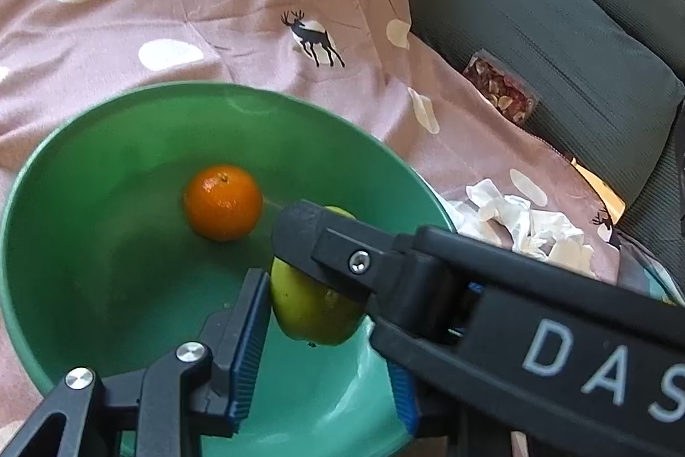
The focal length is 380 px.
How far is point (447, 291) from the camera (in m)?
0.06
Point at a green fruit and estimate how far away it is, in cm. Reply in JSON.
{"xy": [314, 313], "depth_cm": 10.4}
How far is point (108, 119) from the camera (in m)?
0.17
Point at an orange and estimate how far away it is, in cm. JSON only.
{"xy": [221, 201], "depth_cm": 20.1}
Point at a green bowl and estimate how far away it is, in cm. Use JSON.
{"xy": [104, 277], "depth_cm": 16.9}
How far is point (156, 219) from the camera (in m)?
0.21
